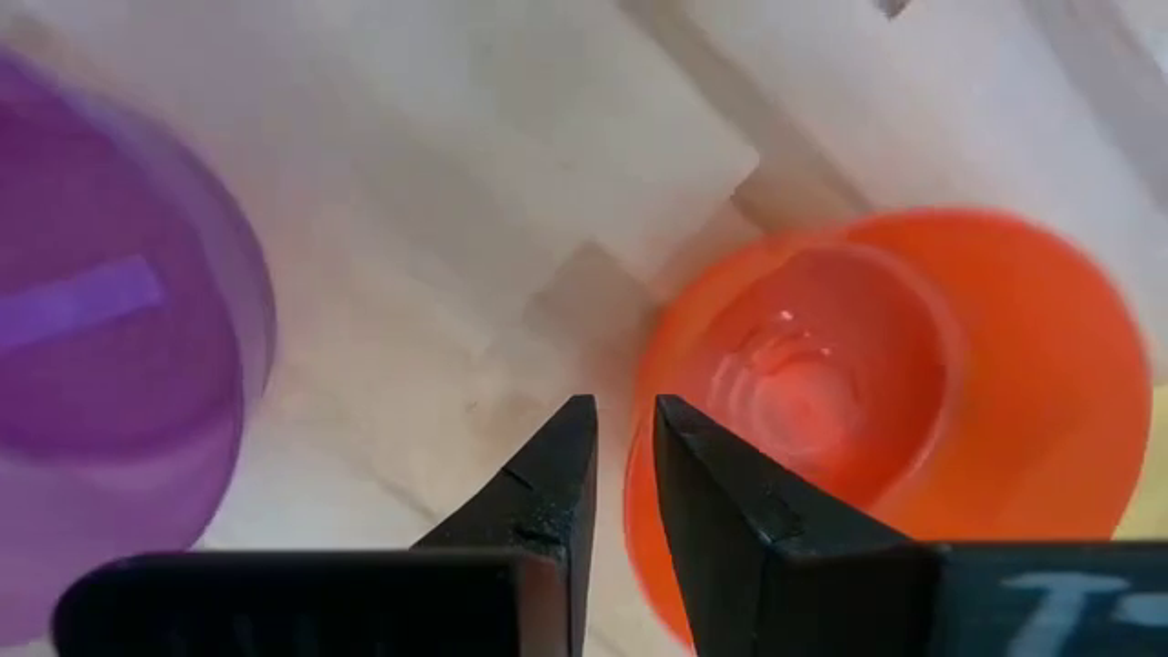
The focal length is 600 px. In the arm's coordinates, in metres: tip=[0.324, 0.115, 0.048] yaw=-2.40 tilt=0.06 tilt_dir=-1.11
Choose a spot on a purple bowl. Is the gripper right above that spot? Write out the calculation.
Purple bowl: pixel (92, 347)
Going straight down, the gripper lands at: (614, 335)
Offset right in the picture ≈ -0.131 m
Offset up in the picture ≈ 0.001 m
Picture right, in the arm's axes = (cos(yaw), sin(yaw)) = (cos(-2.40), sin(-2.40)) = (-0.737, -0.675)
Picture up, in the arm's axes = (-sin(yaw), cos(yaw)) = (0.675, -0.737)
Move = offset right · picture right + offset up · picture up = -0.131 · (-0.737, -0.675) + 0.001 · (0.675, -0.737) = (0.097, 0.088) m
Target = tip + move = (0.324, 0.115) + (0.097, 0.088) = (0.421, 0.203) m
Distance to move = √(0.097² + 0.088²) = 0.131 m
Lined up (within 0.02 m)? 0.131 ≥ 0.02, so no
